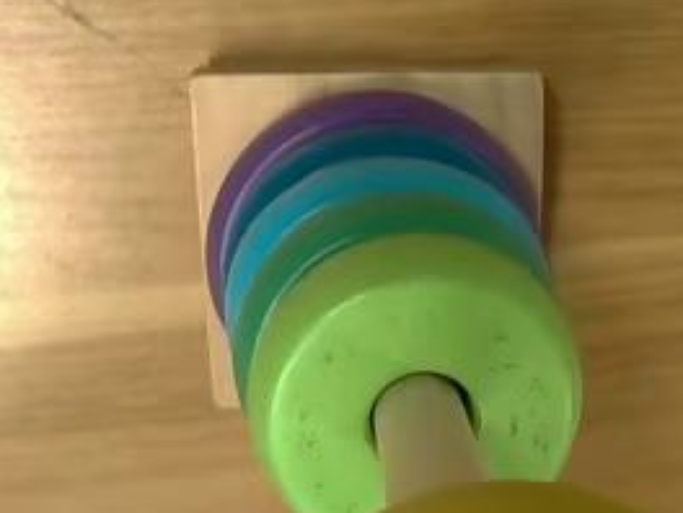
Q1. Tell me the distance from the viewpoint to point 598,208. In millimeters, please. No need to be exact.
A1. 272 millimetres

Q2. please estimate depth for point 435,374
In millimeters, please. No need to be exact.
A2. 168 millimetres

Q3. Need the farther of point 376,211 and point 435,47 from the camera.
A3. point 435,47

Q4. please estimate depth for point 133,161
In millimeters, please. No need to be exact.
A4. 265 millimetres

Q5. Which is nearer to the camera, would you say: point 226,187 or point 153,449?
A5. point 226,187

